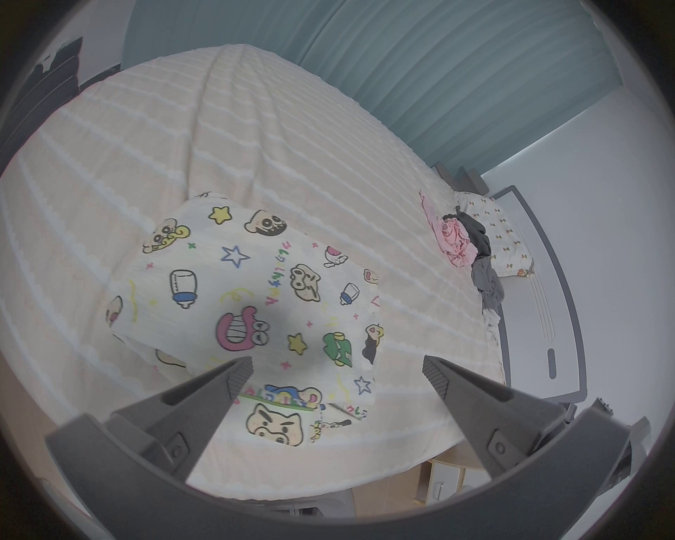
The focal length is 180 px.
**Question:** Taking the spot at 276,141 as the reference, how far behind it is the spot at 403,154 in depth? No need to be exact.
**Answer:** 19 in

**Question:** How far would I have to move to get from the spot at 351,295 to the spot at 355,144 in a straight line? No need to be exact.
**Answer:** 21 in

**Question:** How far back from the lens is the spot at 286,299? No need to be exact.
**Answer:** 7 in

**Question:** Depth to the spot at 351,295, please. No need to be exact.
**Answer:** 10 in

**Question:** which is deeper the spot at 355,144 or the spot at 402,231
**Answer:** the spot at 355,144

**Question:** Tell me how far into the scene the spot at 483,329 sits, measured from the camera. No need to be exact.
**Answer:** 23 in

